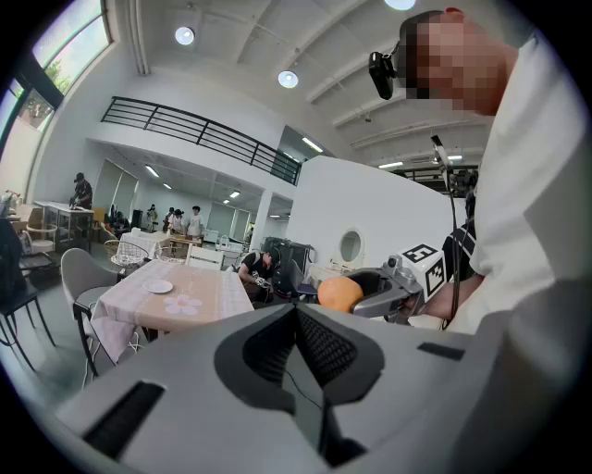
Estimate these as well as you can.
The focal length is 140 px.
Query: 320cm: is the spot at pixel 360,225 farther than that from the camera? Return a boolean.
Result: False
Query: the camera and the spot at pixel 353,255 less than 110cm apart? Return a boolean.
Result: False
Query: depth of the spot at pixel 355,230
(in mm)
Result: About 2454mm
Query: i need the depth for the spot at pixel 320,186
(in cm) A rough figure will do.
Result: About 352cm
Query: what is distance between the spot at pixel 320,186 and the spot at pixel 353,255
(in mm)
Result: About 2029mm
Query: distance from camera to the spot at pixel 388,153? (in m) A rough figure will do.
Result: About 5.36m
